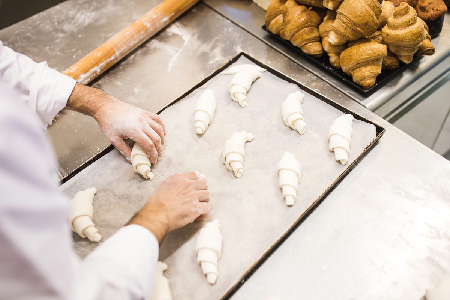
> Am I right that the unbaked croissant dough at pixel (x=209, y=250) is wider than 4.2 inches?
no
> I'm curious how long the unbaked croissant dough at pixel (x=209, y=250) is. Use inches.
4.7 inches
